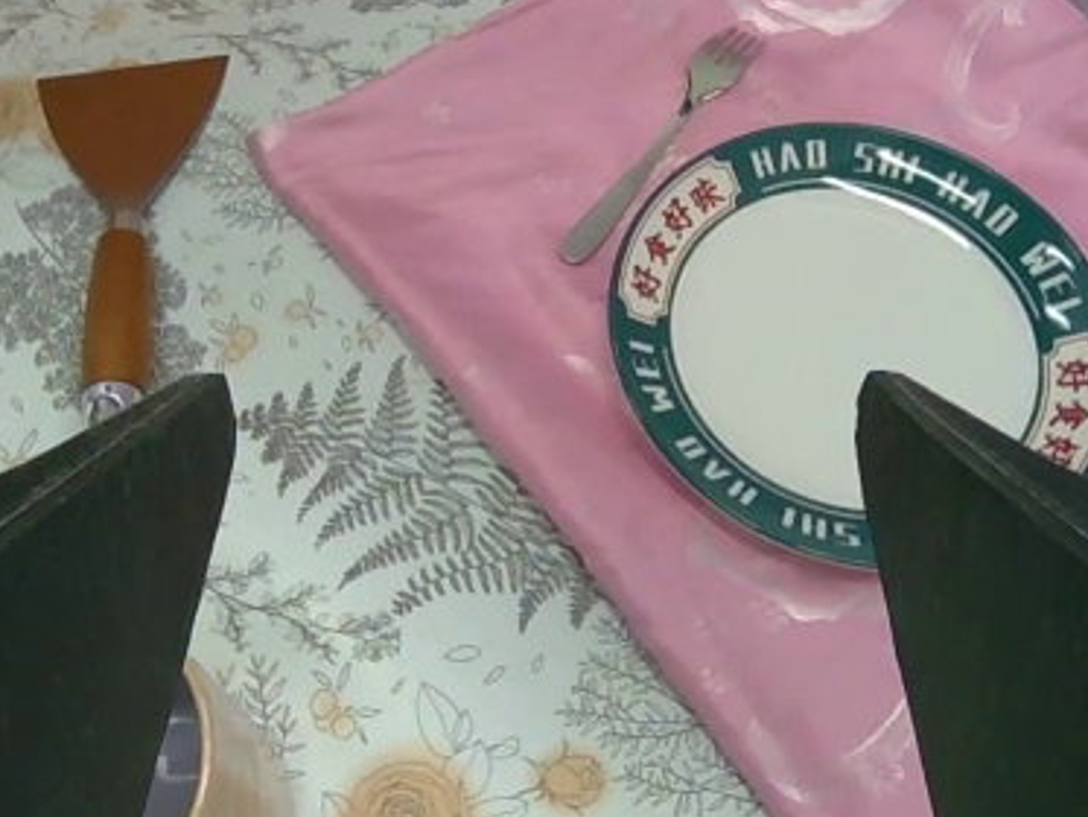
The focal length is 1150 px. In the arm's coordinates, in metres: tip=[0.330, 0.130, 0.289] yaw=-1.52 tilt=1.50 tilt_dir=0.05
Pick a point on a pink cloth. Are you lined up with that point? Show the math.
Pink cloth: pixel (444, 182)
Where the gripper would land if it went straight down: (532, 809)
Error right in the picture ≈ -0.041 m
Error up in the picture ≈ 0.247 m
Picture right, in the arm's axes = (cos(yaw), sin(yaw)) = (cos(-1.52), sin(-1.52)) = (0.051, -0.999)
Picture up, in the arm's axes = (-sin(yaw), cos(yaw)) = (0.999, 0.051)
Move = error right · picture right + error up · picture up = -0.041 · (0.051, -0.999) + 0.247 · (0.999, 0.051) = (0.245, 0.054) m
Target = tip + move = (0.330, 0.130) + (0.245, 0.054) = (0.575, 0.184) m
Length of the move = √(0.245² + 0.054²) = 0.251 m
Lined up (within 0.02 m)? 0.251 ≥ 0.02, so no
